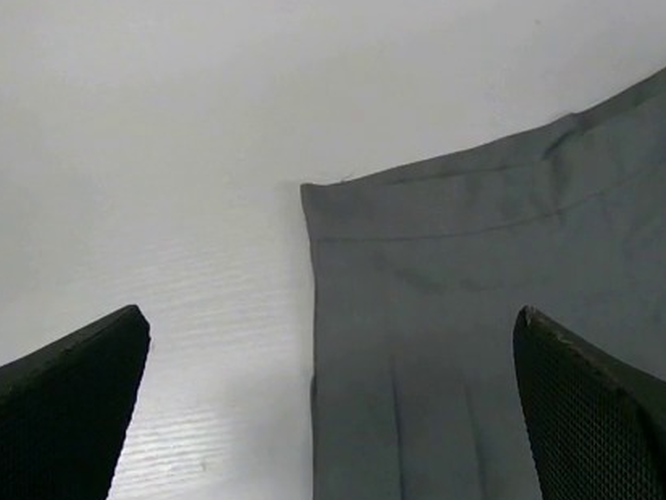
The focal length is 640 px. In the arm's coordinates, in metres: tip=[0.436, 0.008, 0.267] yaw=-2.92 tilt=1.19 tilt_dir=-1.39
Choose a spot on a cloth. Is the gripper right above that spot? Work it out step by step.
Cloth: at (650, 218)
Spot straight below the gripper: (303, 395)
Offset right in the picture ≈ 0.242 m
Offset up in the picture ≈ 0.126 m
Picture right, in the arm's axes = (cos(yaw), sin(yaw)) = (cos(-2.92), sin(-2.92)) = (-0.976, -0.220)
Picture up, in the arm's axes = (-sin(yaw), cos(yaw)) = (0.220, -0.976)
Move = offset right × picture right + offset up × picture up = 0.242 × (-0.976, -0.220) + 0.126 × (0.220, -0.976) = (-0.208, -0.176) m
Goal = tip + move = (0.436, 0.008) + (-0.208, -0.176) = (0.228, -0.168) m
Distance to move = √((-0.208)² + (-0.176)²) = 0.272 m
Lined up (within 0.02 m)? 0.272 ≥ 0.02, so no
